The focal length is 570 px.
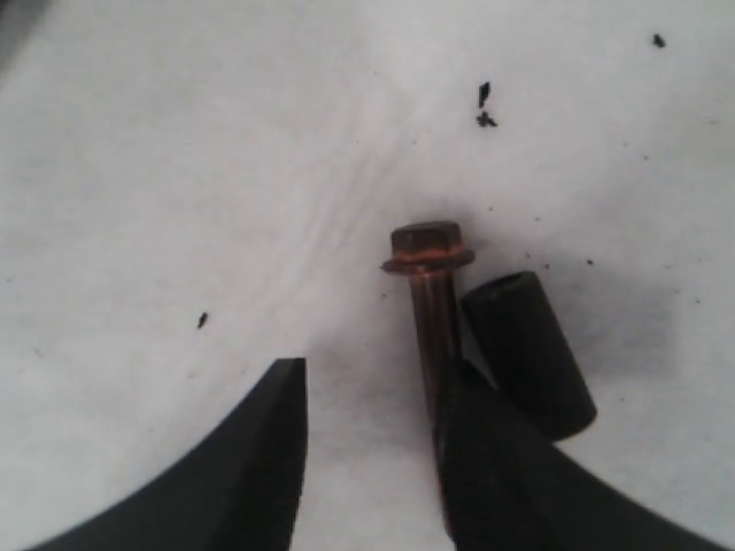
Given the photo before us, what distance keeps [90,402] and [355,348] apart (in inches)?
2.57

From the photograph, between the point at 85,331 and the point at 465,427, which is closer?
the point at 465,427

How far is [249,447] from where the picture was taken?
0.267ft

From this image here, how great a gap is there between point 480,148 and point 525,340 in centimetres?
4.6

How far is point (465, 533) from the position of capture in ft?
0.310

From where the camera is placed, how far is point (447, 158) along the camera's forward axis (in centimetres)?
13.3

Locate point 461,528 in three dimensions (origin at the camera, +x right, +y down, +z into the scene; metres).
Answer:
(0.016, 0.048, 0.098)

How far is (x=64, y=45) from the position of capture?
0.451 ft

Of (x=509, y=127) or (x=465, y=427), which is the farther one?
(x=509, y=127)

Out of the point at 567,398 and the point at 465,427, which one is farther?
the point at 567,398

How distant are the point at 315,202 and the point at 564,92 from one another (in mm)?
63

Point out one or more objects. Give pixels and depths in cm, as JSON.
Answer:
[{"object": "white cloth", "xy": [172, 171], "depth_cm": 13.6}]

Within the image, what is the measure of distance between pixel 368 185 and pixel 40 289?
0.270ft

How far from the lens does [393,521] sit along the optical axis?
0.134 metres

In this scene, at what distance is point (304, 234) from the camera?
13.5 centimetres

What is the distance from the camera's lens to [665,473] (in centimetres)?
13.0

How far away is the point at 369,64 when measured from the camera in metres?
0.134

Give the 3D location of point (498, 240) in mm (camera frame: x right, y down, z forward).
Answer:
(30, -2, 132)
